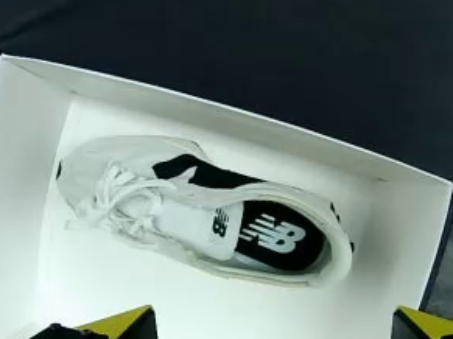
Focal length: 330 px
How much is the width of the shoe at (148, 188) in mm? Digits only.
84
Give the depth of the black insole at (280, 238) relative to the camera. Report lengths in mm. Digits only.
305
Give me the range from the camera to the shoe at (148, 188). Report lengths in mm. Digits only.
258
